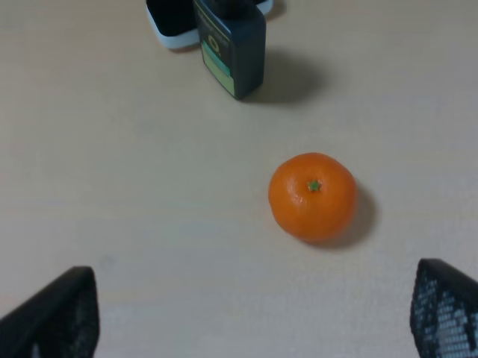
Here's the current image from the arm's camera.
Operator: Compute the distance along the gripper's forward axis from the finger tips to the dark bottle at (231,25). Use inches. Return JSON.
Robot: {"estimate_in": 11}
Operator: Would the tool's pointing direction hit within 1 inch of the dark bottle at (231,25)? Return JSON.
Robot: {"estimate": false}
